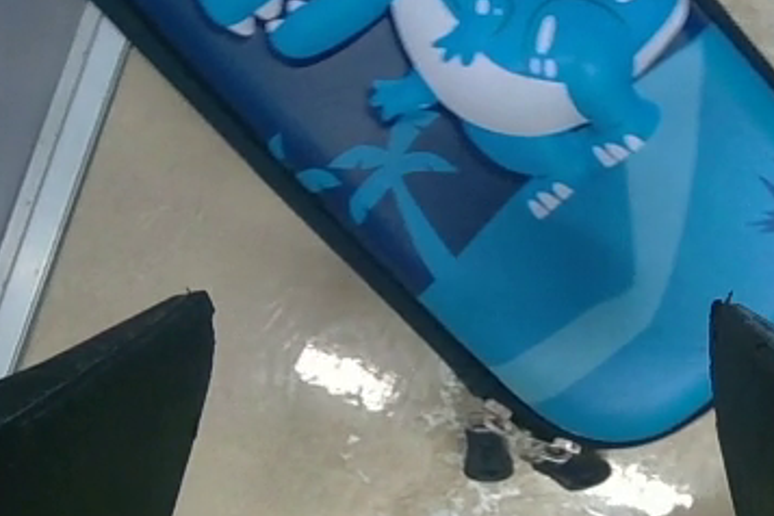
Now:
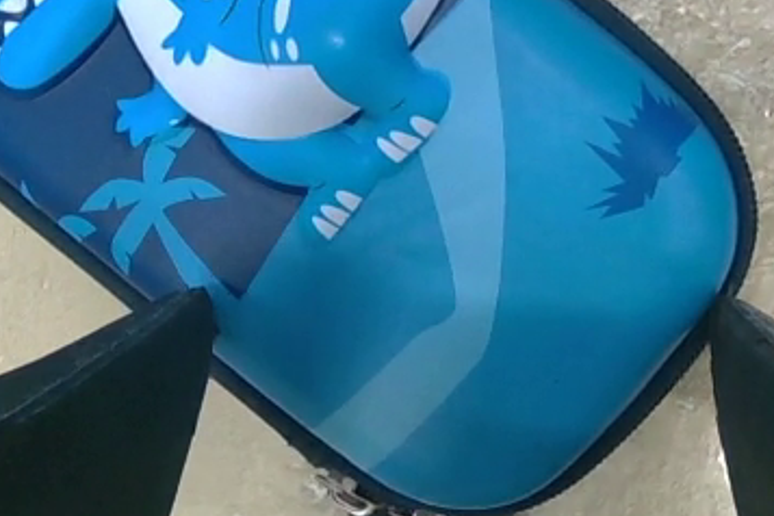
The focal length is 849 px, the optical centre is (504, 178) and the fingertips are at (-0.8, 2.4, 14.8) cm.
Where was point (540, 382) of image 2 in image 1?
[689, 349]
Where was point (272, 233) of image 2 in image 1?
[491, 208]
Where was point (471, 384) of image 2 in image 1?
[636, 345]
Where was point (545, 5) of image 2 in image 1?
[739, 65]
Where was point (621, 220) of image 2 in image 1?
[772, 236]
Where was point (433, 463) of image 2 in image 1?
[593, 403]
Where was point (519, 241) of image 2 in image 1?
[691, 242]
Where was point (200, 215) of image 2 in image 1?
[433, 185]
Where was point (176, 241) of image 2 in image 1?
[409, 203]
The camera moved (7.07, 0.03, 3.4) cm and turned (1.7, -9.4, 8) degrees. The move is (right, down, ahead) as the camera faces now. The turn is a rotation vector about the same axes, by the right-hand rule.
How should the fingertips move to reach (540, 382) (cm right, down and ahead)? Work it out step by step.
Same point in image 1: (689, 349)
Lens distortion: small
Corrected for the turn = (689, 349) rotated by (-1.7, 9.4, -8) degrees = (869, 346)
Shift in x = 869 − 540 = 329 px
Pixels from centre = 869 − 504 = 365 px
Depth = (focal length × move right − pixels from centre × move ahead) ÷ shift = (849 × 7.07 − 365 × 3.4) ÷ 329 = (6002.43 − 1241) ÷ 329 = 4761.43 ÷ 329 = 14.5 cm
Right of the camera = (x − centre x) × depth ÷ focal length = (540 − 504) × 14.5 ÷ 849 = 0.6 cm
Down from the camera = (y − centre y) × depth ÷ focal length = (382 − 178) × 14.5 ÷ 849 = 3.5 cm
Offset = (right, down, depth) − fingertips = (0.6, 3.5, 14.5) − (-0.8, 2.4, 14.8) = (1.4, 1.1, -0.3) cm
If I closed now, would that point be between the fingertips? yes
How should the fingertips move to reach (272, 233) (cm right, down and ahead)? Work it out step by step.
Same point in image 1: (491, 208)
Lens distortion: small
Corrected for the turn = (491, 208) rotated by (-1.7, 9.4, -8) degrees = (637, 225)
Shift in x = 637 − 272 = 365 px
Pixels from centre = 637 − 504 = 133 px
Depth = (focal length × move right − pixels from centre × move ahead) ÷ shift = (849 × 7.07 − 133 × 3.4) ÷ 365 = (6002.43 − 452.2) ÷ 365 = 5550.23 ÷ 365 = 15.2 cm
Right of the camera = (x − centre x) × depth ÷ focal length = (272 − 504) × 15.2 ÷ 849 = -4.2 cm
Down from the camera = (y − centre y) × depth ÷ focal length = (233 − 178) × 15.2 ÷ 849 = 1.0 cm
Offset = (right, down, depth) − fingertips = (-4.2, 1.0, 15.2) − (-0.8, 2.4, 14.8) = (-3.4, -1.4, 0.4) cm
If I closed now, would that point be between the fingertips? maybe
